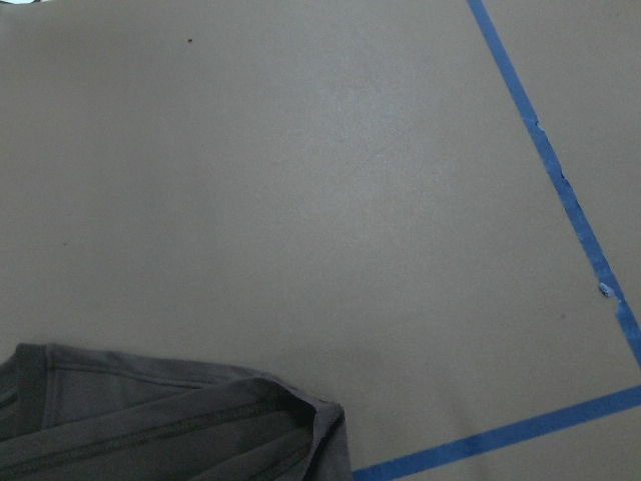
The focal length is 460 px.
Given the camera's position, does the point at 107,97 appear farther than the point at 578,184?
Yes

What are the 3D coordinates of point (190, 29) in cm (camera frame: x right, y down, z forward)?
(-10.2, -16.3, 36.1)

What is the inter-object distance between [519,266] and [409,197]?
80 mm

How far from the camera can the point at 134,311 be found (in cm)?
29.4

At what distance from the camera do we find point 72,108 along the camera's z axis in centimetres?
34.5

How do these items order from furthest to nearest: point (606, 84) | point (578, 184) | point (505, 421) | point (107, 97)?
point (107, 97)
point (606, 84)
point (578, 184)
point (505, 421)

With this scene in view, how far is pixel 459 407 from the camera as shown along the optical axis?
0.264 meters

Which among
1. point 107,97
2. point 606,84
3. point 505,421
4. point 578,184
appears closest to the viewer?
point 505,421

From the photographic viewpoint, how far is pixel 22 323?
0.971ft

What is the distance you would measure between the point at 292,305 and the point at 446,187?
0.126 m

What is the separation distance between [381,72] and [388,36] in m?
0.032

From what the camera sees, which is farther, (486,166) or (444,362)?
(486,166)

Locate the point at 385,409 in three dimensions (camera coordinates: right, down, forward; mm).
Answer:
(36, 98, 266)

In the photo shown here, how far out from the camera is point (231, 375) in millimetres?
277

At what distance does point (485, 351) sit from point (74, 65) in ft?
1.181

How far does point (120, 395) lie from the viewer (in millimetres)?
277

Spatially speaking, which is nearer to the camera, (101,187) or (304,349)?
(304,349)

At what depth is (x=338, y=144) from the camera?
12.63 inches

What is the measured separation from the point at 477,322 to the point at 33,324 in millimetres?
278

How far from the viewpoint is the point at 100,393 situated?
278 millimetres

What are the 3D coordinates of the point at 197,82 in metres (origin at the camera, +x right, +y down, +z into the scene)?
(-0.092, -0.116, 0.345)

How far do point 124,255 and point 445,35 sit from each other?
0.277 metres

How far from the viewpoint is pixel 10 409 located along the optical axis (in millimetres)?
278
